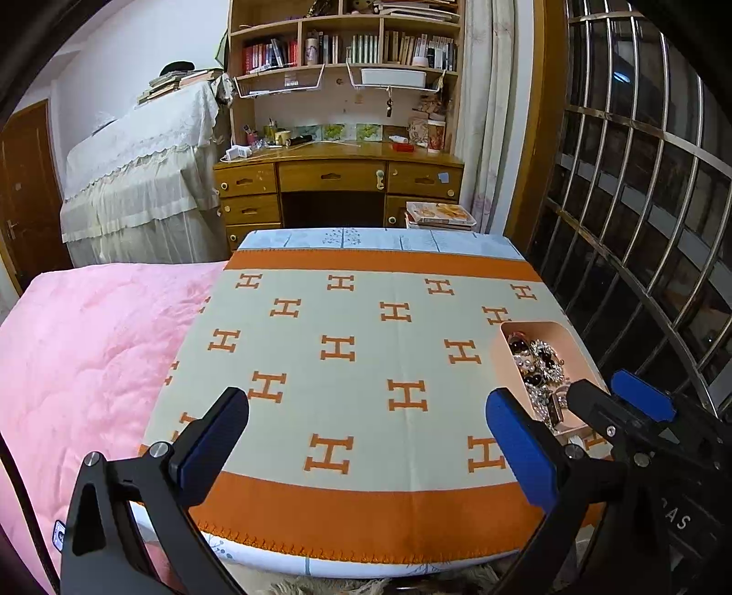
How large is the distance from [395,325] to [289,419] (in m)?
0.202

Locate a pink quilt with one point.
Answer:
(92,357)

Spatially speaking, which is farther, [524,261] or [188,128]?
[188,128]

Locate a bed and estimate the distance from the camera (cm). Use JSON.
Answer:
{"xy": [375, 366], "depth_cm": 35.4}

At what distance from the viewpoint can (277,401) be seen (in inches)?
12.31

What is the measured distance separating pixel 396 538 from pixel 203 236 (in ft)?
4.900

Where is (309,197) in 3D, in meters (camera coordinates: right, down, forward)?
(-0.284, -0.594, 1.364)

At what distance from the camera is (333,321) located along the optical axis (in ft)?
1.357

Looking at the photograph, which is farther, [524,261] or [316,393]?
[524,261]

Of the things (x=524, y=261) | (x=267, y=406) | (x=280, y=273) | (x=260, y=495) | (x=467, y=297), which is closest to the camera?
(x=260, y=495)

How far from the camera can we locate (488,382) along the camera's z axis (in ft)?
1.093

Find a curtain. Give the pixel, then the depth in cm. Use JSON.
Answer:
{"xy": [490, 115], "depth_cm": 86.5}

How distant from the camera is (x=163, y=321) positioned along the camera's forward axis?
0.579 m

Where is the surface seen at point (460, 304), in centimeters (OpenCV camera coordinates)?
(15.9, -1.1, 44.7)

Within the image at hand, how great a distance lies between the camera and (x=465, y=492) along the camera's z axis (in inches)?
9.07

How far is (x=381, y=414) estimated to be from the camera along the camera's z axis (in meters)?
0.304

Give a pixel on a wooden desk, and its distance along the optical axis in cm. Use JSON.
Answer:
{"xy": [339, 176], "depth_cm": 114.0}

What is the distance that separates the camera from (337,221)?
1.462 m

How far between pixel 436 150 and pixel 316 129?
74.0 centimetres

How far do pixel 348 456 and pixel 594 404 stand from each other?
0.236m

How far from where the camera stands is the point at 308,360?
36.0 cm
